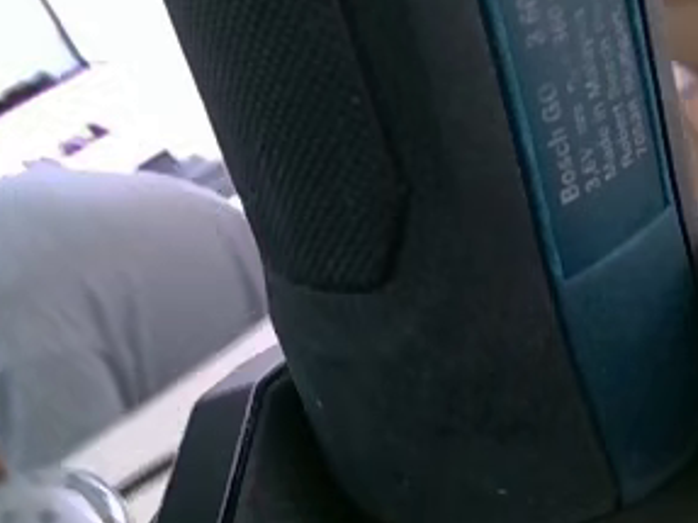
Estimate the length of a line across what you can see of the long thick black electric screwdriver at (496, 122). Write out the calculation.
Physical size ≈ 3.1 cm
Opposite edges: (249, 212), (665, 62)
Apparent size = √((665 − 249)² + (212 − 62)²) = 442 px
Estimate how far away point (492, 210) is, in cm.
6.1
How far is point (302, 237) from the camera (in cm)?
6.5
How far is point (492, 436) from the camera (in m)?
0.070
